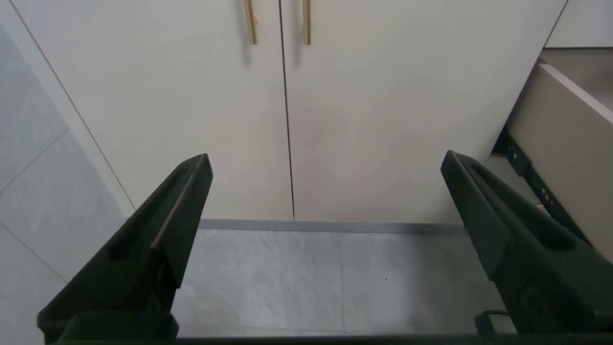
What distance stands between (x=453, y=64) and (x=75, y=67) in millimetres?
583

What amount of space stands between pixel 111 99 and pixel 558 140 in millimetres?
696

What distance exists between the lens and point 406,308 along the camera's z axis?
27.75 inches

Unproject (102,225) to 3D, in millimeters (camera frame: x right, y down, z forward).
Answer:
(-437, 106, 673)

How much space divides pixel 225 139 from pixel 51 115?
29.2 cm

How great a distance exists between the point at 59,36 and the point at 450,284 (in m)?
0.88

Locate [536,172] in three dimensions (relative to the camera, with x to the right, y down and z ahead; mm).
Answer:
(361, -7, 487)

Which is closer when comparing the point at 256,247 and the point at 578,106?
the point at 578,106

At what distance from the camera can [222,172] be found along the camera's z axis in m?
0.64

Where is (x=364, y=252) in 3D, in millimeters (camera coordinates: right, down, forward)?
(152, 196, 815)

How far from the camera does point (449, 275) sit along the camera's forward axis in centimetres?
75.5

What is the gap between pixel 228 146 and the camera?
59.4 cm

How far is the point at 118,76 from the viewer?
498mm

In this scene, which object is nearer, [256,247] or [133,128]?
[133,128]

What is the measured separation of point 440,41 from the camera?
0.45 metres

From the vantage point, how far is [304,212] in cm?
73.2

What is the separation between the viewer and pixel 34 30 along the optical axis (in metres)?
0.45

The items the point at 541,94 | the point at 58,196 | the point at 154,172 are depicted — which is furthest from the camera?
the point at 154,172

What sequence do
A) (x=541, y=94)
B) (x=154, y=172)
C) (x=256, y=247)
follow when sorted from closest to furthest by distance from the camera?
(x=541, y=94) < (x=154, y=172) < (x=256, y=247)

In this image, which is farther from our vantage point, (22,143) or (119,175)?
(119,175)

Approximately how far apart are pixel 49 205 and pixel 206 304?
0.37 metres

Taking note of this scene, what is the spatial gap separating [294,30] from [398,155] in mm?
300

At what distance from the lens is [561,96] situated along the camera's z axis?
1.429ft
